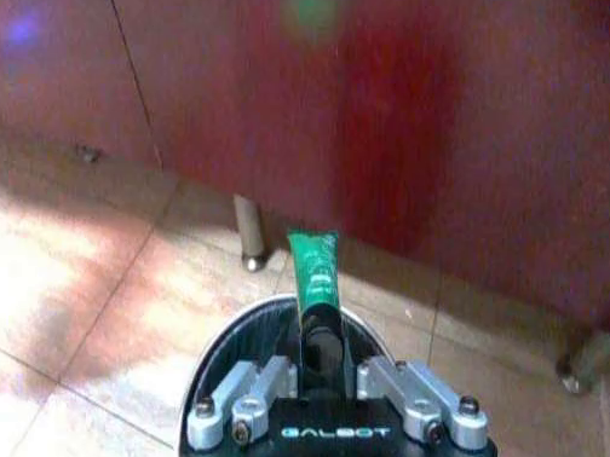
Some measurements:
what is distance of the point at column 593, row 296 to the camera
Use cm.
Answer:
Its depth is about 50.1 cm.
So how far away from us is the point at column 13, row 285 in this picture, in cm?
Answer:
The camera is 79.8 cm from the point at column 13, row 285.
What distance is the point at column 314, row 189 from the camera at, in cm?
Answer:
Roughly 58.0 cm.
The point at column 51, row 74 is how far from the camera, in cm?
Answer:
The point at column 51, row 74 sits about 63.9 cm away.
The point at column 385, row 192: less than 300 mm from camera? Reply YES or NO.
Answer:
NO
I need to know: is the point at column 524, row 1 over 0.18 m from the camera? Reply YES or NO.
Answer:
YES
